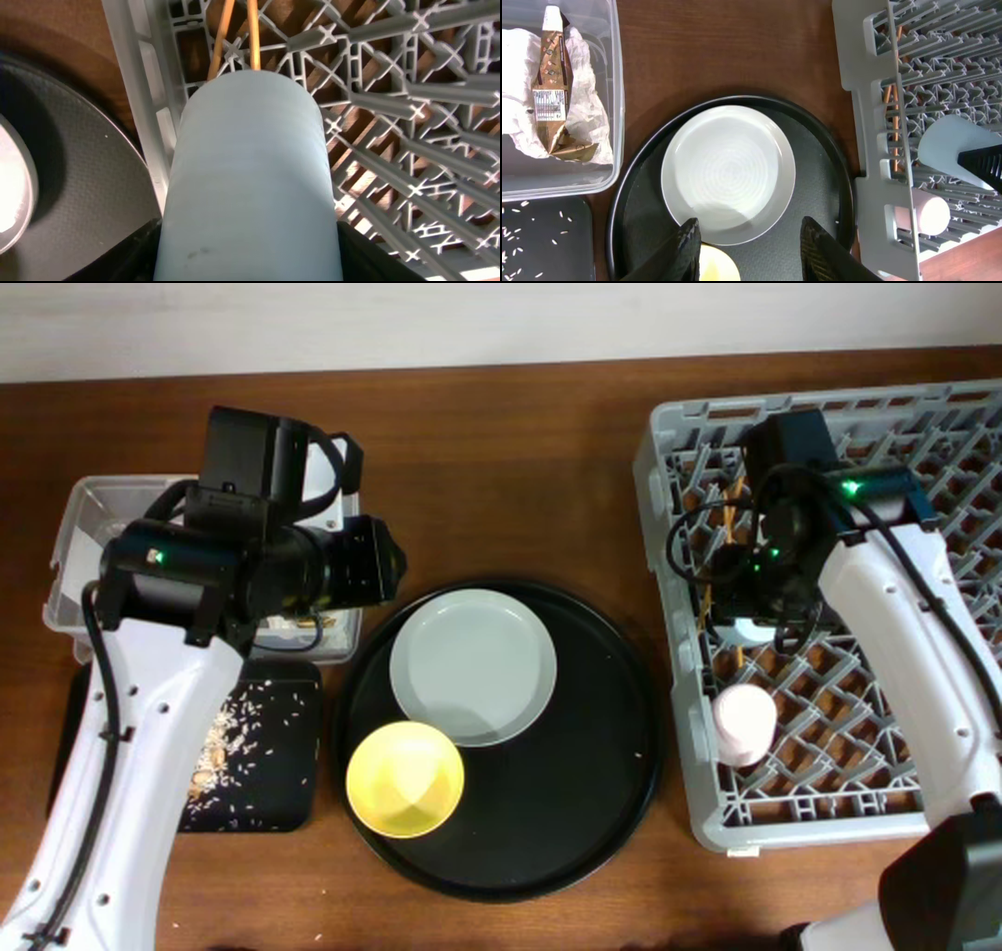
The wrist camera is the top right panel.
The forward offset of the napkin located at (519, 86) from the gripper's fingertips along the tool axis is 17 cm.
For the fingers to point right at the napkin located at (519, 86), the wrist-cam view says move up.
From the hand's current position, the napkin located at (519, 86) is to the left.
